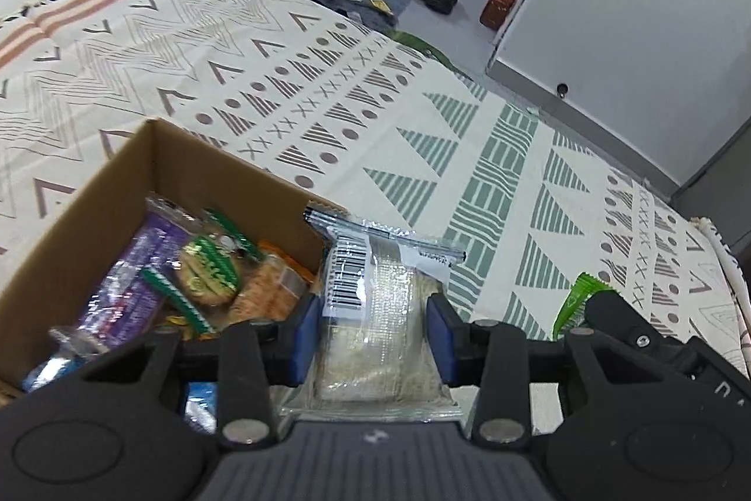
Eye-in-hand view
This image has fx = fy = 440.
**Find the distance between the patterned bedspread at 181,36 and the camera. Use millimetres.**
471

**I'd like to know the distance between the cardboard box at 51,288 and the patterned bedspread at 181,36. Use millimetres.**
374

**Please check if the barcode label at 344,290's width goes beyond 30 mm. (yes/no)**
no

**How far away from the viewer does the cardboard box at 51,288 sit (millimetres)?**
197

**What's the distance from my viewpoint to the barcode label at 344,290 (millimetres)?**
142

